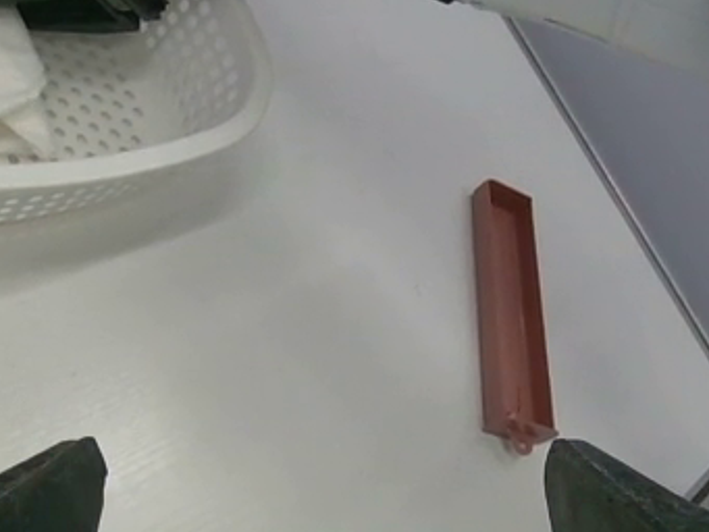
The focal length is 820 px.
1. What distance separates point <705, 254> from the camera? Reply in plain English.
The distance between the camera and point <705, 254> comes out to 788 mm.
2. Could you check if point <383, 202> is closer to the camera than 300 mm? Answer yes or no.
No.
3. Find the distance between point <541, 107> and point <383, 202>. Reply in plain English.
The actual distance between point <541, 107> and point <383, 202> is close to 252 mm.
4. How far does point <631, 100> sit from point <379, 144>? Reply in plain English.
Measured point to point, point <379, 144> and point <631, 100> are 320 mm apart.
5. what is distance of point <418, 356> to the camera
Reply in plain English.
Point <418, 356> is at a depth of 534 mm.
